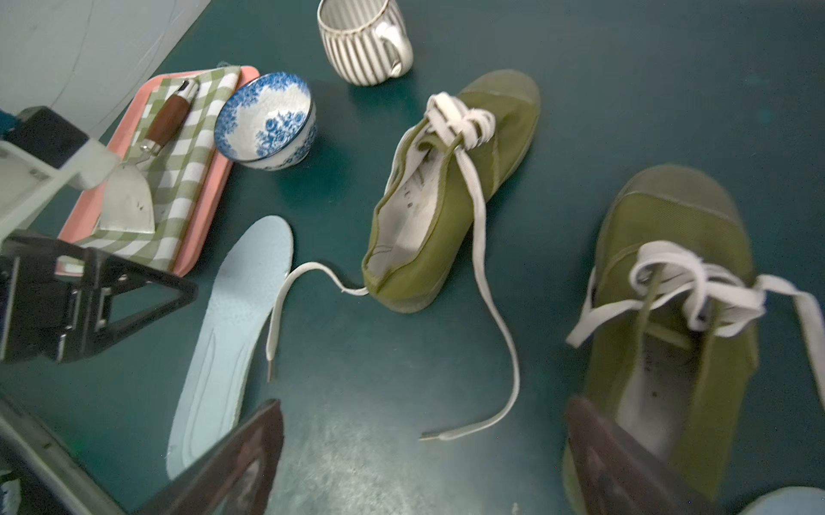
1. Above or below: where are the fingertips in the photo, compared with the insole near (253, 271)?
below
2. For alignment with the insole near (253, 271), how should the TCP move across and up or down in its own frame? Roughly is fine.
19 centimeters to the left, 7 centimeters down
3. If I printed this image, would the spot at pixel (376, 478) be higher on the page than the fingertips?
no
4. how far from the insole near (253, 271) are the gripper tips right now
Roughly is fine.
30 centimeters
